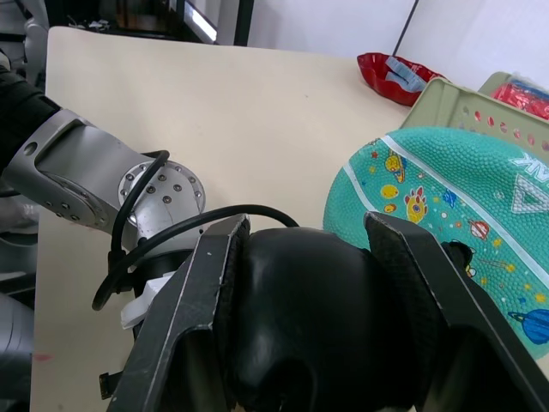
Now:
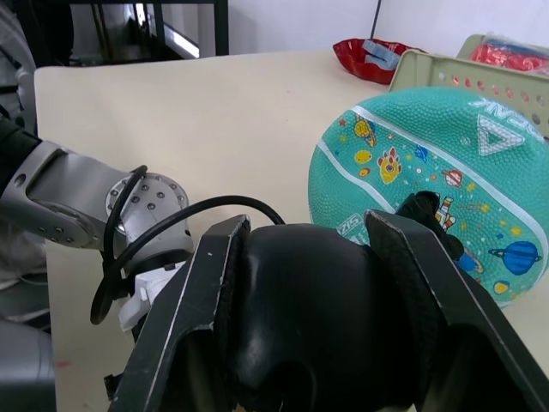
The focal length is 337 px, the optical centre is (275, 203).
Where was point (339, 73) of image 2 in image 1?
[358, 85]
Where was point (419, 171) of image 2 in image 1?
[444, 215]
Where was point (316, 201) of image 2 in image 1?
[333, 227]
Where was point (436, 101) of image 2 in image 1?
[474, 148]
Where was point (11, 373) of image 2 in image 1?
out of view
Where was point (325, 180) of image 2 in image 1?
[347, 208]
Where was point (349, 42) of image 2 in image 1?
[373, 55]
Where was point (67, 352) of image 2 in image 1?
[51, 346]
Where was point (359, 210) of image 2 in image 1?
hidden
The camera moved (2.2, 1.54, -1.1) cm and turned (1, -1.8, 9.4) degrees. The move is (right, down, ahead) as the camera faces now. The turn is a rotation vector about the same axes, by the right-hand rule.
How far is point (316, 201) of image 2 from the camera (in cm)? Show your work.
Same point in image 1: (333, 227)
Lens distortion: small
Corrected for the turn = (333, 227) rotated by (-1, 1.8, -9.4) degrees = (348, 222)
Shift in x = 348 - 316 = 32 px
Pixels from centre = 348 - 275 = 73 px
Depth = (focal length * move right - pixels from centre * move ahead) / shift = (337 * 2.2 - 73 * (-1.1)) / 32 = (741.4 - (-80.3)) / 32 = 821.7 / 32 = 25.7 cm
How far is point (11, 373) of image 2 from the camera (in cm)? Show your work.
Same point in image 1: out of view, so can't triangulate
Depth by eye ≈ 34.2 cm
